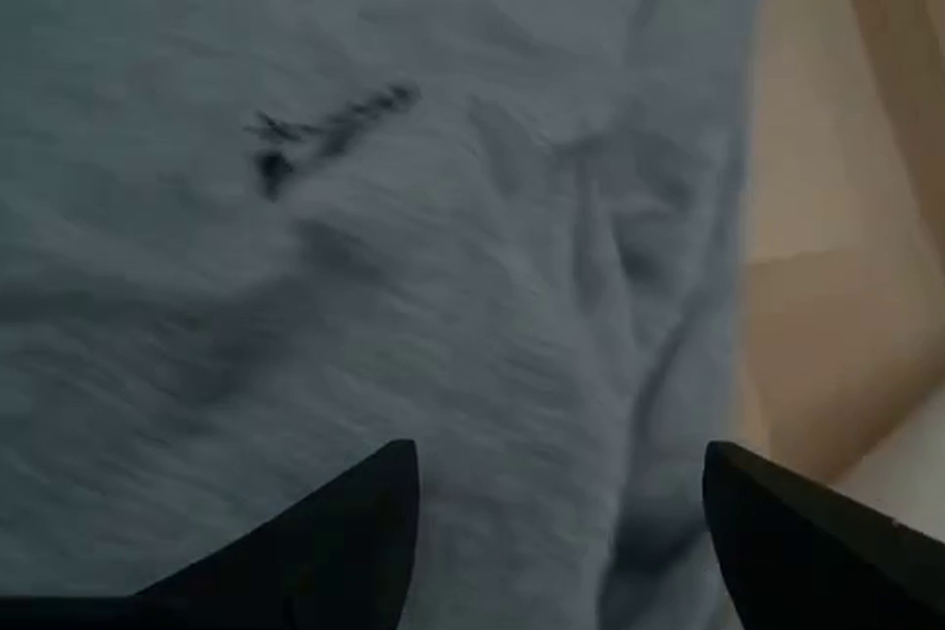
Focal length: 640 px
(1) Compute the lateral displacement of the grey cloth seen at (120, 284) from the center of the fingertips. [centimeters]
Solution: Roughly 9.1 cm to the left.
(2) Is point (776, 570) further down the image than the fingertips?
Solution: Yes.
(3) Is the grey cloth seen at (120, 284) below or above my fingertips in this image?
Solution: The grey cloth seen at (120, 284) appears above the fingertips in the image.
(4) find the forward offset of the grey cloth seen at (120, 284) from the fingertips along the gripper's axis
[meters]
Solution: Still 0.034 m.
